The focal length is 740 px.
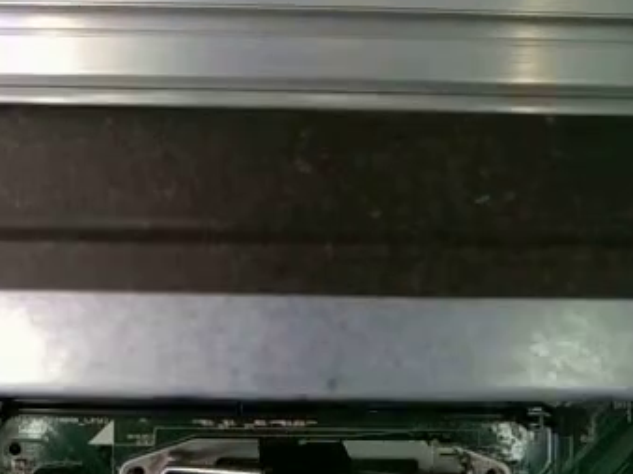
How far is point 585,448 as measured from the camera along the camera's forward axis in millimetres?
206

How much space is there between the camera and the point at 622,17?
0.23 metres

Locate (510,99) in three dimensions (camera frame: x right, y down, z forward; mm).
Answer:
(60, -43, 233)

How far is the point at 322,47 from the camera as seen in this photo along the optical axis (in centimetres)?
22.6

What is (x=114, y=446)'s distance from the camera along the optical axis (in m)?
0.19

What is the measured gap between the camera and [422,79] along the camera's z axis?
0.23m

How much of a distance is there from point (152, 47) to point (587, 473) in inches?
6.81

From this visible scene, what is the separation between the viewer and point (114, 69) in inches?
8.73

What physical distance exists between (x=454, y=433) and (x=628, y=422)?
0.157 feet

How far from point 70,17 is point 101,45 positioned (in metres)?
0.01

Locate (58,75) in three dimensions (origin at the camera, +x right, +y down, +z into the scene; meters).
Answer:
(-0.080, -0.050, 0.220)

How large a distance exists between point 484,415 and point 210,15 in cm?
13.9

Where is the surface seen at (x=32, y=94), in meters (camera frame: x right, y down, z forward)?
(-0.087, -0.044, 0.218)

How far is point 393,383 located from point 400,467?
0.08 metres

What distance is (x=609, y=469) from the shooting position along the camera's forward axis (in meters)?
0.21

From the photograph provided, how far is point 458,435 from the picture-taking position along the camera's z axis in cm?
20.1

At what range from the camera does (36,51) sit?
0.717 feet
